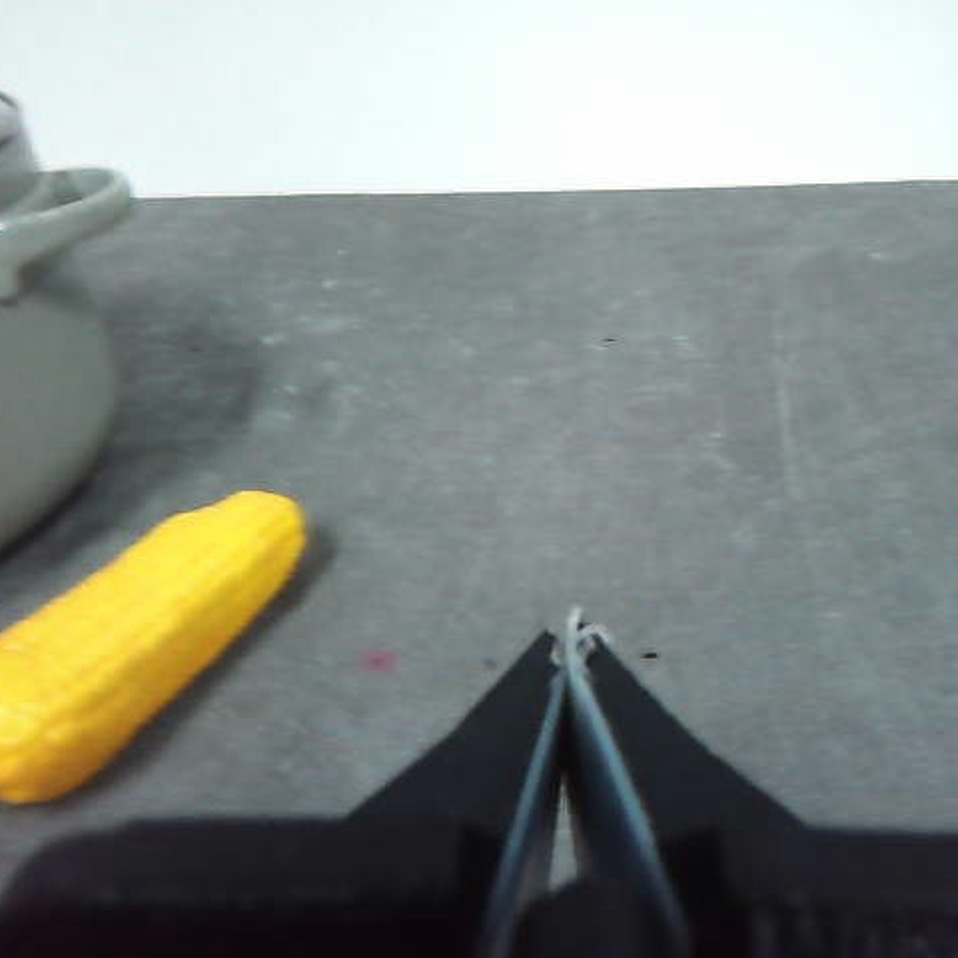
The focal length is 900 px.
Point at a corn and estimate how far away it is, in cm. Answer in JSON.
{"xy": [48, 699], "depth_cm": 23.7}
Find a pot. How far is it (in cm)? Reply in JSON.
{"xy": [22, 380], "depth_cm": 31.3}
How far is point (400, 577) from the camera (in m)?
0.329
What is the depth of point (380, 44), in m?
0.670
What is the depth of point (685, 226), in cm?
66.5
